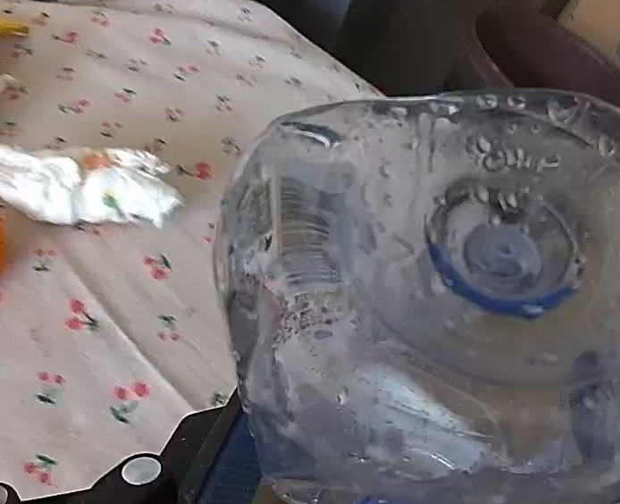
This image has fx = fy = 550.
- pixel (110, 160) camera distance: 0.240 m
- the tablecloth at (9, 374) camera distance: 0.194 m
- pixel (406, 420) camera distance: 0.073 m
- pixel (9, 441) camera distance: 0.179 m
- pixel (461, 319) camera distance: 0.078 m
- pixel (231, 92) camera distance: 0.335 m
